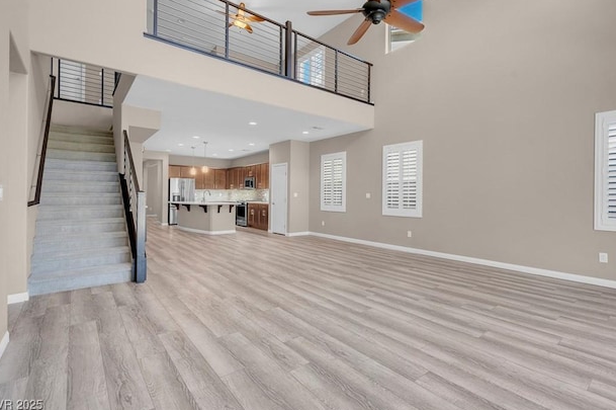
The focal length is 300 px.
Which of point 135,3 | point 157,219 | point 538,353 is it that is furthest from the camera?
point 157,219

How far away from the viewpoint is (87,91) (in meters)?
6.98

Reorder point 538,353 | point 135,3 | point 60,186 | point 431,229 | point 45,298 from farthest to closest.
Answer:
point 431,229
point 60,186
point 135,3
point 45,298
point 538,353

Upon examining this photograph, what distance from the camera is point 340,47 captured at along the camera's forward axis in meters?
7.76

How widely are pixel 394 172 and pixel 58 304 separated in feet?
18.6

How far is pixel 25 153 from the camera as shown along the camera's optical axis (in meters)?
3.01

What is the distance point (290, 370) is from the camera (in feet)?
6.23

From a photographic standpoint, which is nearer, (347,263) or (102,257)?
(102,257)

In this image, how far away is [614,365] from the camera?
2.00 meters

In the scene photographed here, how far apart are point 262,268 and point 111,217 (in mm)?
2417

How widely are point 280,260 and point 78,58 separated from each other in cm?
377

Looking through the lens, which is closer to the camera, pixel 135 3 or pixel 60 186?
pixel 135 3

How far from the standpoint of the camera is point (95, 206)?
457 cm

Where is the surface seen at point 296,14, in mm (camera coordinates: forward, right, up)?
(7522, -276, 4794)

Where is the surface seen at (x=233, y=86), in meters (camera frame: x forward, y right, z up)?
(4.53, -1.13, 1.79)

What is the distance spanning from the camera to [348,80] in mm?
7434

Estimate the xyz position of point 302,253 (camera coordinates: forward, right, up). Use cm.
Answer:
(576, -9, -93)

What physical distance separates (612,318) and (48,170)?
24.2 ft

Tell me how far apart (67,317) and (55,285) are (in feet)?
3.05

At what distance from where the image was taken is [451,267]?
4754 mm

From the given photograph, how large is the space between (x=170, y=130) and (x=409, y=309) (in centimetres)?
639

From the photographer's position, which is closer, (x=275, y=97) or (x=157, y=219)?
(x=275, y=97)

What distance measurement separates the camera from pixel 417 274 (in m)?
4.27
